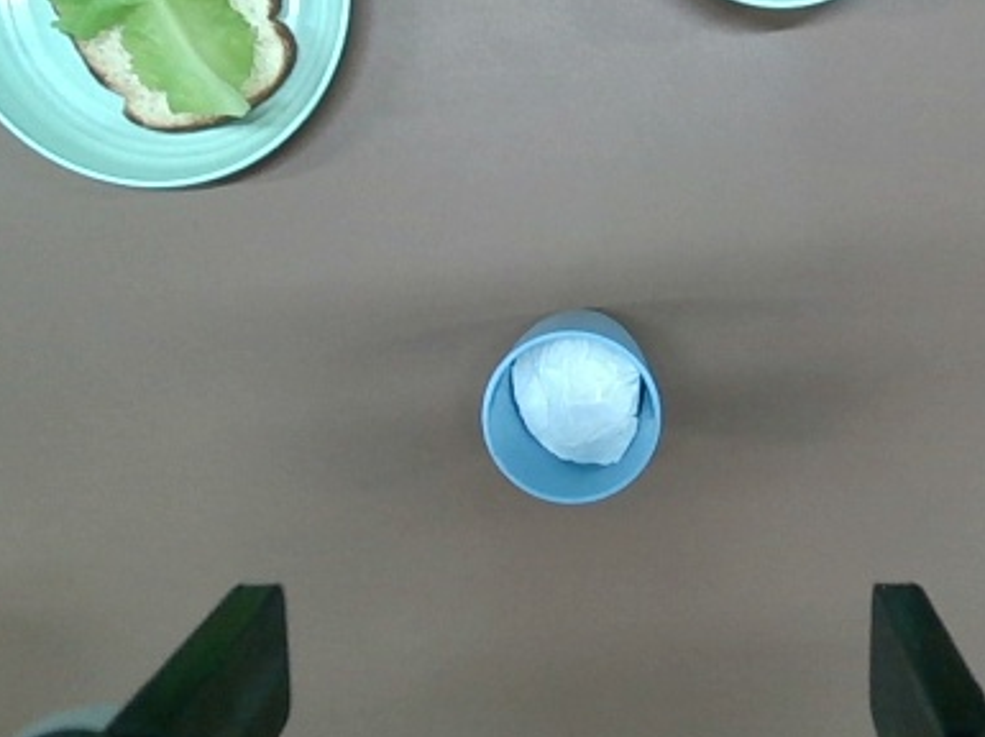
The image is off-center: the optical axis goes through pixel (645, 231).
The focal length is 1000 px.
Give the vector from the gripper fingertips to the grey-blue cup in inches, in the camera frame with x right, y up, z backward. (-1.1, -2.1, -11.6)
